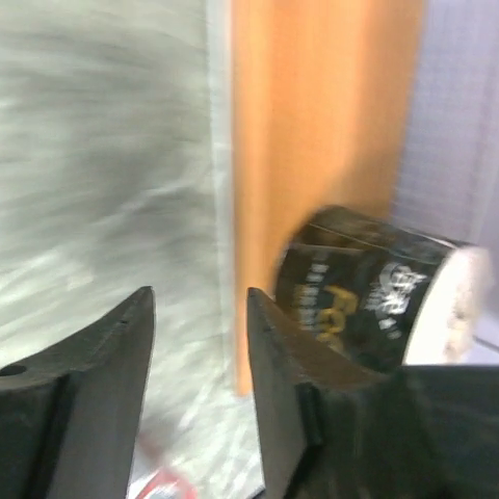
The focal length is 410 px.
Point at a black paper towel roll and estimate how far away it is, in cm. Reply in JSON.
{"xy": [389, 293], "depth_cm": 22.2}
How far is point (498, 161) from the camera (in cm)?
30.2
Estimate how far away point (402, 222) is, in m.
0.370
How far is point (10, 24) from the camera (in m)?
0.147
